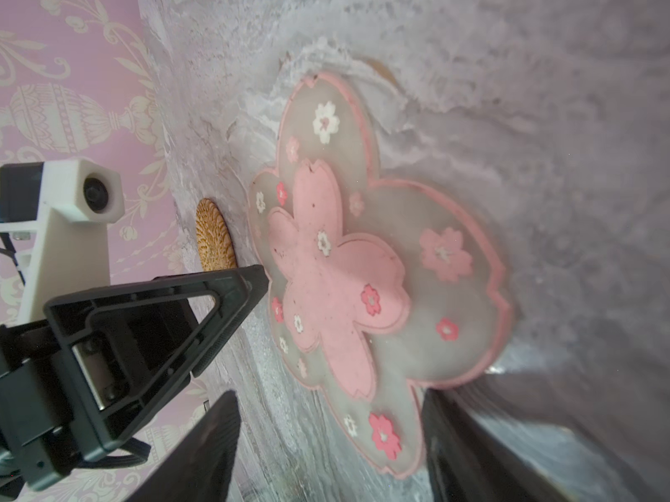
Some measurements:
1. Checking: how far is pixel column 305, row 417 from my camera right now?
0.183 m
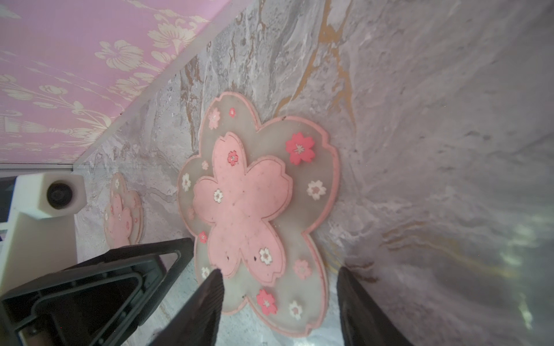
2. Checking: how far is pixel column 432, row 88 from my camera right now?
0.077 m
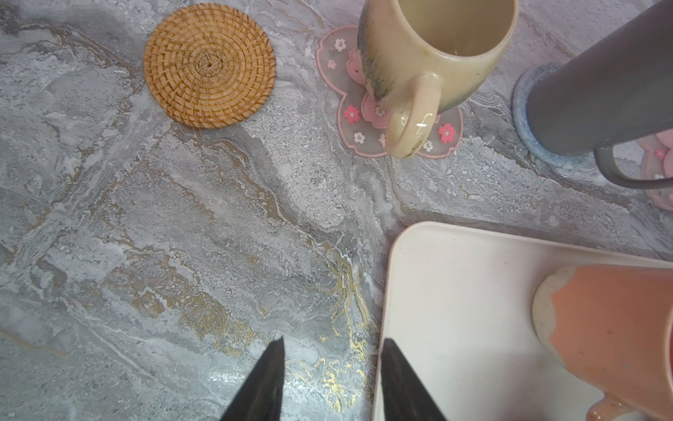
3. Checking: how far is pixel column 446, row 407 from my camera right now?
0.222 m
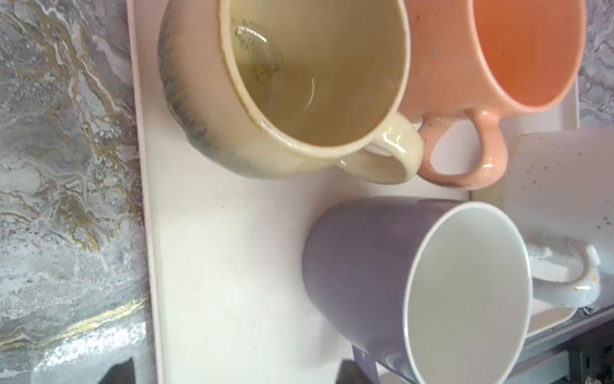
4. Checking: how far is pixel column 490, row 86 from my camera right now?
0.184 m
